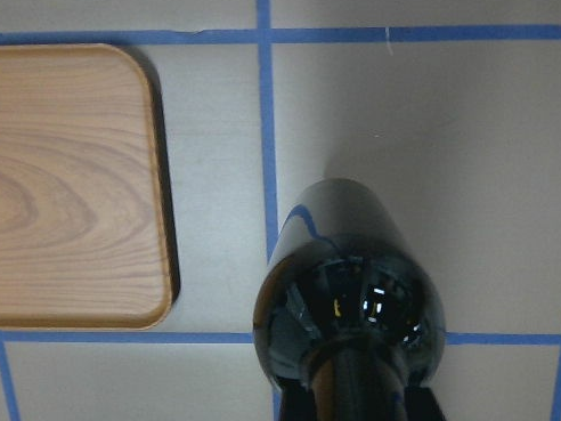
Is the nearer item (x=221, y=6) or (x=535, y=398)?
(x=221, y=6)

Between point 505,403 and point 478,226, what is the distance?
0.16m

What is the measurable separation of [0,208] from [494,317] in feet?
1.33

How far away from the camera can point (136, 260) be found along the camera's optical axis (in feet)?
1.43

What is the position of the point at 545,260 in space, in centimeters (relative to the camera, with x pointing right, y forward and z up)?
(20.9, 40.2, -3.9)

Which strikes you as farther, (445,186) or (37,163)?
(37,163)

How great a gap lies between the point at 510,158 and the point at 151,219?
0.918 ft

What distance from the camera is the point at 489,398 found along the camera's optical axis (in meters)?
0.44

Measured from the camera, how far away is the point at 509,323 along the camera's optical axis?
41.8cm

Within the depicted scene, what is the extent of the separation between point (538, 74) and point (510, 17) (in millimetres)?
45

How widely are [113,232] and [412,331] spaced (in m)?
0.31

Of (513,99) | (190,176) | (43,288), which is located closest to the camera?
(513,99)

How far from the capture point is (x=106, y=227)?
0.43 m

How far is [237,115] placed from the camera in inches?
15.63

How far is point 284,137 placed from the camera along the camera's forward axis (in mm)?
398

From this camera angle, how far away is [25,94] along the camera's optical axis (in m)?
0.41

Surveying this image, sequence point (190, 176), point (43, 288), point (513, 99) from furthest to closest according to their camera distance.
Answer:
point (43, 288), point (190, 176), point (513, 99)

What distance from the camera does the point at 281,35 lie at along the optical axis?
37.8cm

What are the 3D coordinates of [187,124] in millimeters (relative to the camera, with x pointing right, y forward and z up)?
(-69, 402, 64)

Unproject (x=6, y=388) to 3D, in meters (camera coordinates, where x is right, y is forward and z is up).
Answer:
(-0.245, 0.484, -0.160)

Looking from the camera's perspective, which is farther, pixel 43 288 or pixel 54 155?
pixel 43 288

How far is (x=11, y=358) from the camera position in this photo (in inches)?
18.67

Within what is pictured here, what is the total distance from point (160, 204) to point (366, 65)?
0.19m
